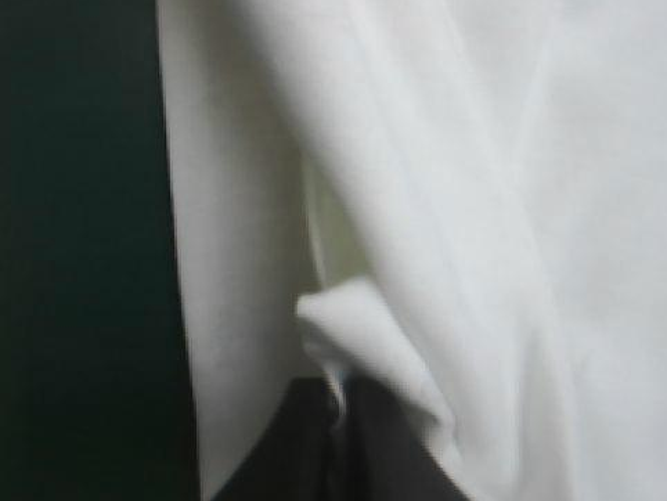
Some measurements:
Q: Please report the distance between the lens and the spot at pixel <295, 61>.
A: 121 mm
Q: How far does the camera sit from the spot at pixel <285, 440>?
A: 93 mm
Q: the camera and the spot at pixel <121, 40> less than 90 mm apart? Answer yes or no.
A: no
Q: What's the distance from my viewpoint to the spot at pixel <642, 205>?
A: 148 mm
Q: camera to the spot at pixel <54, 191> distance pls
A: 131 mm
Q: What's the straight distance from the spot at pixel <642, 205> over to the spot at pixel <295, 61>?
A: 81 mm
